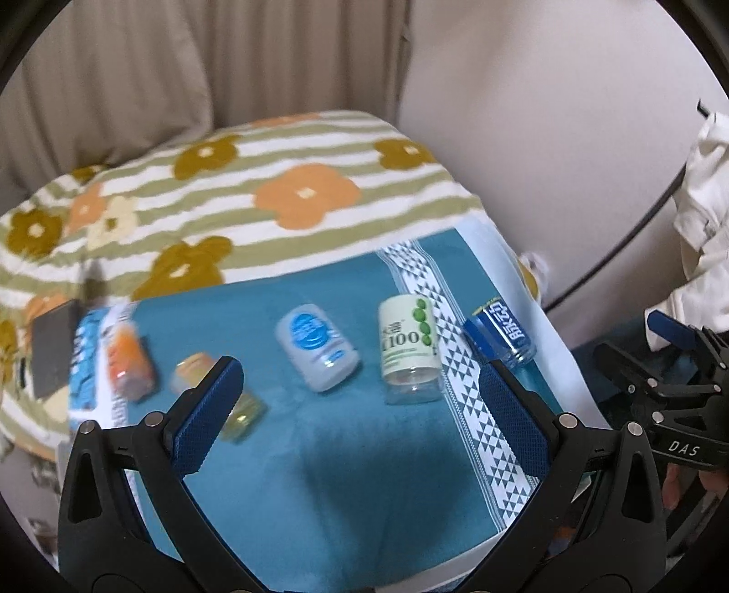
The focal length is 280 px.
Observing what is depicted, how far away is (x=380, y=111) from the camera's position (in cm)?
128.2

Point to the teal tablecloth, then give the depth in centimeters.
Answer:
(346, 456), 24.9 centimeters

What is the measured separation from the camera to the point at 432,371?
0.838ft

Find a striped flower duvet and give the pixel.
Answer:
(273, 192)

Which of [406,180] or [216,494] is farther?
[406,180]

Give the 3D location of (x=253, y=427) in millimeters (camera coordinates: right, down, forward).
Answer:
(-116, 158, 255)

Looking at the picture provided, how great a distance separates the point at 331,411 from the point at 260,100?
1.319 m

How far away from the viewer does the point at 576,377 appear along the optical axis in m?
0.252

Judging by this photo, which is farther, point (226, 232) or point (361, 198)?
point (361, 198)

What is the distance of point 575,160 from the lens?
1.781ft

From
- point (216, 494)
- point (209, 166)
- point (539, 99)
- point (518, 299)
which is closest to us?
point (216, 494)

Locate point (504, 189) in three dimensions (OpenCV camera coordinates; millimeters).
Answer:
(479, -302, 826)

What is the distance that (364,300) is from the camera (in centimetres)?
36.3

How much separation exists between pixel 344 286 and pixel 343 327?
6.1 cm

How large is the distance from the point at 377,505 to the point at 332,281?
0.283 metres

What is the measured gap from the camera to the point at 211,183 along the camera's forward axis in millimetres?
759

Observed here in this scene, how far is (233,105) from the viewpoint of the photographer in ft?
3.329

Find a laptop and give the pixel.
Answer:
(52, 346)

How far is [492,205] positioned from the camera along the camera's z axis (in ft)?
2.948

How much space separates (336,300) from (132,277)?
0.601 meters
